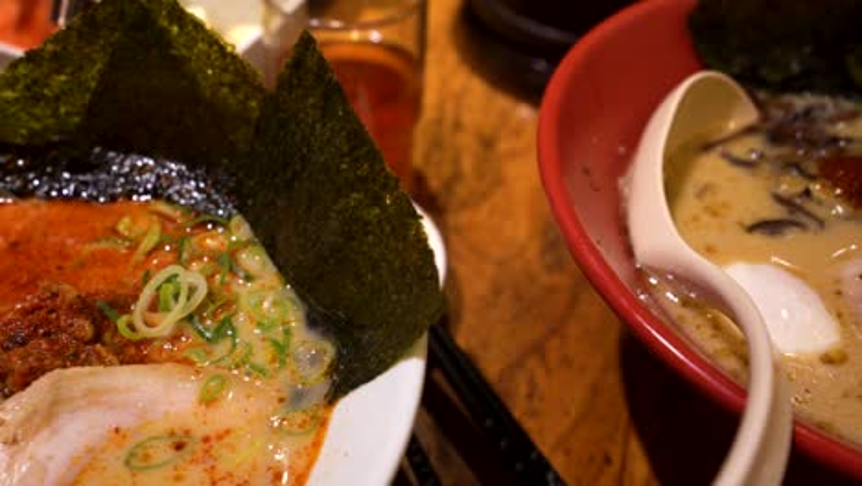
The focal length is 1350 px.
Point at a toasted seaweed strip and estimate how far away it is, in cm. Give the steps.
Position in the image: (339, 221)
Endpoints: (295, 48), (391, 361)
Size in the image = sqrt((391 - 295)^2 + (361 - 48)^2) = 327 px
True size: about 7.8 cm
Distance = focal length * true size / size in the image = 1350 * 7.8 / 327 = 32.2 cm
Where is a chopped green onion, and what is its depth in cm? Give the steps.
Position in the image: (179, 302)
Endpoints: (135, 334), (198, 273)
Size in the image = sqrt((198 - 135)^2 + (334 - 273)^2) = 88 px
True size: about 2.1 cm
Distance = focal length * true size / size in the image = 1350 * 2.1 / 88 = 32.2 cm
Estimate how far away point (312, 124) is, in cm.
32.3
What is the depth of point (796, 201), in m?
0.394
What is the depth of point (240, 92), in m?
0.345
